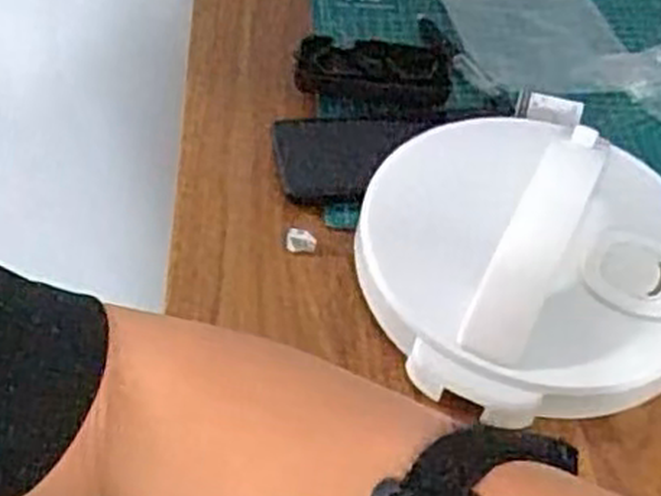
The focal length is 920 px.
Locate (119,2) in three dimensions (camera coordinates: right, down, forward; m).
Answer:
(-0.188, -0.219, 0.816)

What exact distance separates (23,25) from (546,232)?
0.527 meters

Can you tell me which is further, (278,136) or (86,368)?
(278,136)

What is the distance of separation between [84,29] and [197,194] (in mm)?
323

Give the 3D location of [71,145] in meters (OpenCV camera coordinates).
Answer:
(-0.257, -0.102, 0.907)

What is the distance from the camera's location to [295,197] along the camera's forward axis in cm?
58.6

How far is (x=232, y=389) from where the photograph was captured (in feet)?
0.960

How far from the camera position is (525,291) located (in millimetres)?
500

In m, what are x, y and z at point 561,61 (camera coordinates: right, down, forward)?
(0.175, -0.142, 0.708)

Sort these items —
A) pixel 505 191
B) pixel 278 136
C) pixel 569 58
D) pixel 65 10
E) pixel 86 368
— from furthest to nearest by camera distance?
pixel 65 10 → pixel 569 58 → pixel 278 136 → pixel 505 191 → pixel 86 368

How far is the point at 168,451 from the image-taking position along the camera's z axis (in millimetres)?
295

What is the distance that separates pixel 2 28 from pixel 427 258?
50.4 cm

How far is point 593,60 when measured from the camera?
0.687m

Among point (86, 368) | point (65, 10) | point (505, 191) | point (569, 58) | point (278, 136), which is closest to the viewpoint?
point (86, 368)

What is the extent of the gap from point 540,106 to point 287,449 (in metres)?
0.443

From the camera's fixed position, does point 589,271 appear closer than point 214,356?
No

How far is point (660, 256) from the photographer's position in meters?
0.528

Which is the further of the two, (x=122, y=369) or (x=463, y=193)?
(x=463, y=193)

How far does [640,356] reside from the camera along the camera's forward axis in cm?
49.0

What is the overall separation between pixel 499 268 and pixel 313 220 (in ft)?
0.425

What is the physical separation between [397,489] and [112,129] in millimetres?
714

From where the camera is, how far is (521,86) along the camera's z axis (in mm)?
688

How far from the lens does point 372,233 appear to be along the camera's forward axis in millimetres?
527
